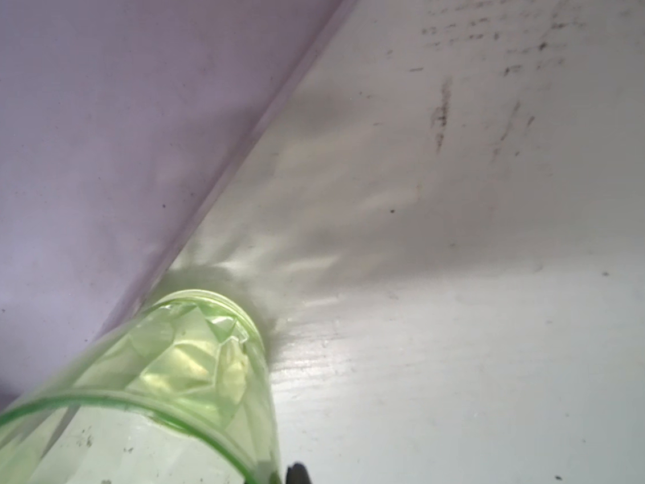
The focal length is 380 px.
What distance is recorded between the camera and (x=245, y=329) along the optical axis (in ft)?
0.460

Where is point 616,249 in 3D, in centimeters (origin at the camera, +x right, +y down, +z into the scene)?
(9.8, 0.3, 14.3)

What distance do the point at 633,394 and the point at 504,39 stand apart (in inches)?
5.09

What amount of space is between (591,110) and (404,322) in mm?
87

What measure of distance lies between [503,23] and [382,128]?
45 mm

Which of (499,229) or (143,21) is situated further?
(499,229)

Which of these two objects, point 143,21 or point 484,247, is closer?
point 143,21

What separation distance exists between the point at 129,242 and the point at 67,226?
0.023 metres

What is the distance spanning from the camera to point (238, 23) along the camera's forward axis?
0.121 meters

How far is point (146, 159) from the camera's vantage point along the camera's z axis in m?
0.127

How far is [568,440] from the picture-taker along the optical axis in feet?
0.521

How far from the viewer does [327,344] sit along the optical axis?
0.486 feet

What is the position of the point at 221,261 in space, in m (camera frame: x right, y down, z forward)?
(-0.038, 0.007, 0.139)

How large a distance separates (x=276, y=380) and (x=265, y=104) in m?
0.097

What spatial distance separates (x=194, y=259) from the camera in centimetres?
13.7

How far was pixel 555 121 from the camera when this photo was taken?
0.441 feet

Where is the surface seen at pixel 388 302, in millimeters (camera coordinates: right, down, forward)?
(23, 21, 145)

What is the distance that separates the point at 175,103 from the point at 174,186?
2.5 centimetres

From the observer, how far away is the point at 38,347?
140 millimetres

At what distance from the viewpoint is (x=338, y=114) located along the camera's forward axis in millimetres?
131
